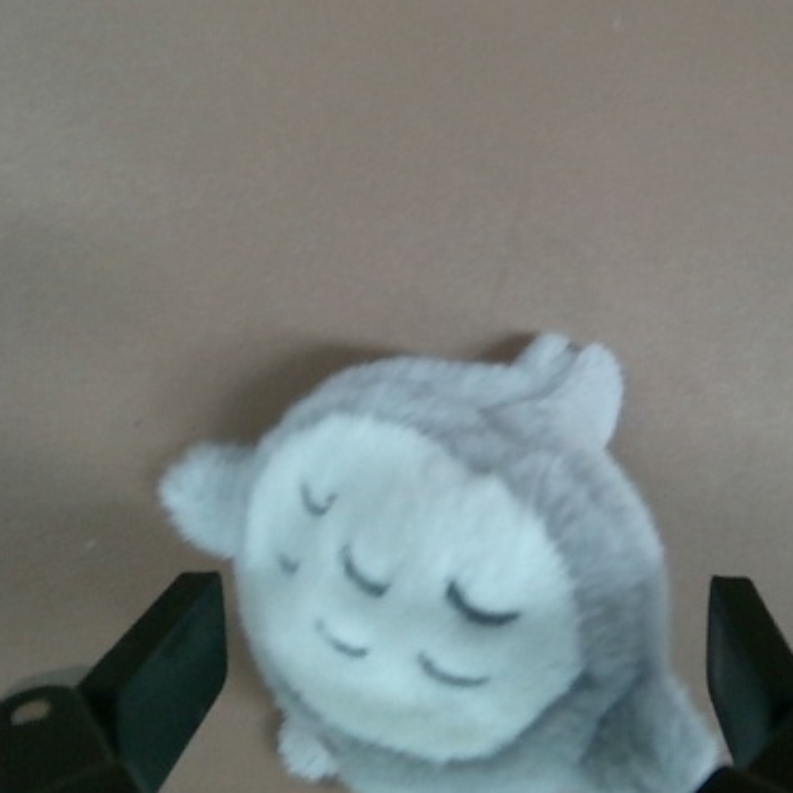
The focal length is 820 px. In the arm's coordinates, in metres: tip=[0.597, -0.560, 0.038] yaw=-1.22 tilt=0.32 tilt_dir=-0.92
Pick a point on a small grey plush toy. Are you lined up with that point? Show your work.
Small grey plush toy: at (446, 590)
Spot straight below the gripper: (466, 623)
Offset right in the picture ≈ -0.009 m
Offset up in the picture ≈ 0.015 m
Picture right, in the arm's axes = (cos(yaw), sin(yaw)) = (cos(-1.22), sin(-1.22)) = (0.344, -0.939)
Picture up, in the arm's axes = (-sin(yaw), cos(yaw)) = (0.939, 0.344)
Move = offset right · picture right + offset up · picture up = -0.009 · (0.344, -0.939) + 0.015 · (0.939, 0.344) = (0.011, 0.014) m
New position = tip + move = (0.597, -0.560) + (0.011, 0.014) = (0.608, -0.546) m
Distance to move = √(0.011² + 0.014²) = 0.018 m
Lined up (within 0.02 m)? 0.018 < 0.02, so yes
